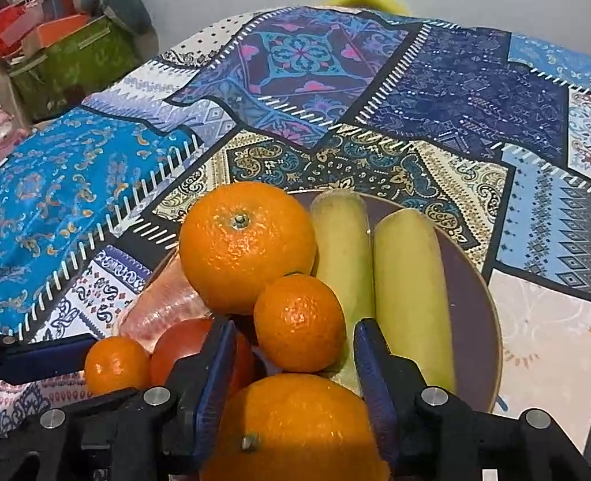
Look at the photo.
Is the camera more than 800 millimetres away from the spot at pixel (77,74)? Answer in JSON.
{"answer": true}

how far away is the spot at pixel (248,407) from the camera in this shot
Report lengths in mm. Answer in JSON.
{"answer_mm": 105}

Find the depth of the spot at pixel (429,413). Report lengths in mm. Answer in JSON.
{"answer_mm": 72}

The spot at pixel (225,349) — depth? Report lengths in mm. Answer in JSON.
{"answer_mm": 99}

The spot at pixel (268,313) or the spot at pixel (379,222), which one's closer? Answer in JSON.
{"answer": "spot at pixel (268,313)"}

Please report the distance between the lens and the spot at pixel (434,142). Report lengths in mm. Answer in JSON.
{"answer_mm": 279}

